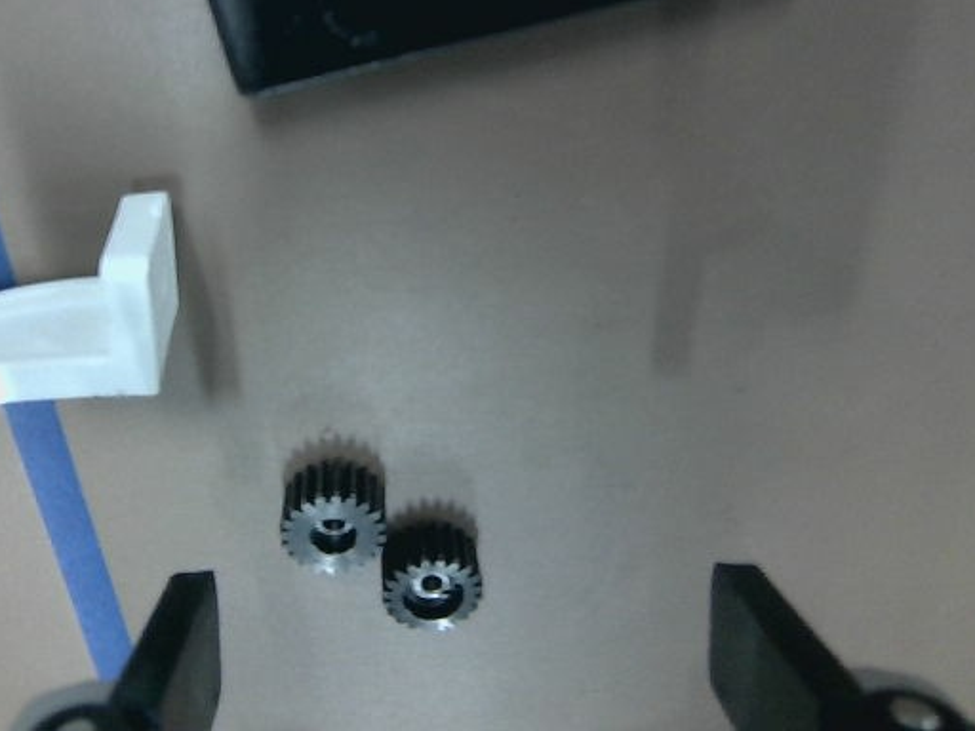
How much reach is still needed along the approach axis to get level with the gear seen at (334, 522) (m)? 0.022 m
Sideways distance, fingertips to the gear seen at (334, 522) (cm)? Left by 2.4 cm
